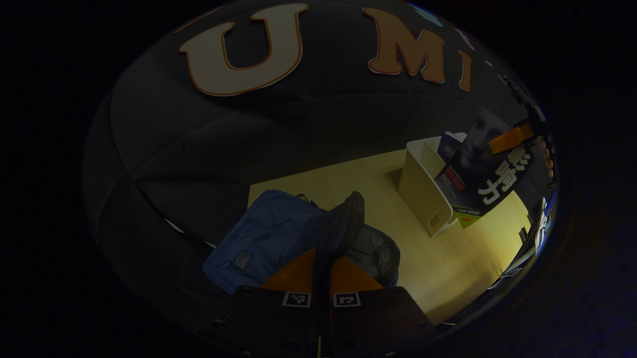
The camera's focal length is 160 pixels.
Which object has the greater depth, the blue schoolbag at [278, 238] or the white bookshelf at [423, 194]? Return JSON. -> {"answer": "white bookshelf"}
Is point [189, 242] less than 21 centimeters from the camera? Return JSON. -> {"answer": false}
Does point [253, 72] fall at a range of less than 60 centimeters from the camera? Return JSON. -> {"answer": true}
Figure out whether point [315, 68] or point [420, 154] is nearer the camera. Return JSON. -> {"answer": "point [315, 68]"}
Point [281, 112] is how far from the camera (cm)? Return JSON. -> {"answer_cm": 40.2}
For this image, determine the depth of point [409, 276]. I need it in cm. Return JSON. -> {"answer_cm": 29.3}
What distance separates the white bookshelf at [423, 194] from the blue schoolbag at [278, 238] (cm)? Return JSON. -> {"answer_cm": 39.1}
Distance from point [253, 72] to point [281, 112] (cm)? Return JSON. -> {"answer_cm": 16.1}
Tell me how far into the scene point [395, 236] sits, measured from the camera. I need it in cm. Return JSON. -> {"answer_cm": 39.4}
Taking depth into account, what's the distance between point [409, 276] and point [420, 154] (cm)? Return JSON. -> {"answer_cm": 41.7}
